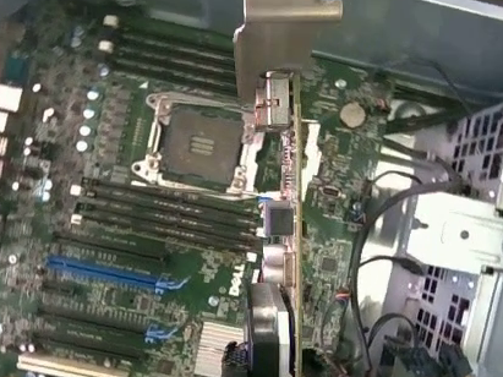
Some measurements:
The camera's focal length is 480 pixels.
- For a two-finger grasp, how wide is the CPU socket? [mm]
- About 86 mm across.
- Along the viewing direction, how far away is the motherboard? [mm]
- Its depth is about 389 mm.
- Quick check: how far is the CPU socket at [206, 141] from the motherboard at [135, 176]? [mm]
- Around 64 mm.
